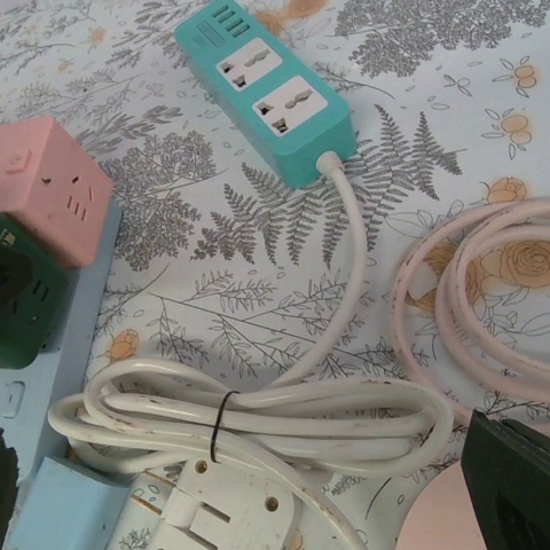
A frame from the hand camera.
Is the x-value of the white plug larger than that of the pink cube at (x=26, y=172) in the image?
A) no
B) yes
B
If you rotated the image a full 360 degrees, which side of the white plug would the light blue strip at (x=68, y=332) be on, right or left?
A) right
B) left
B
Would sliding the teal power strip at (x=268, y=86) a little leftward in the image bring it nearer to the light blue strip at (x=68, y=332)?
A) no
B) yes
B
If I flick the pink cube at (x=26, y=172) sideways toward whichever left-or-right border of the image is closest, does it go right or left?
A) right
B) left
B
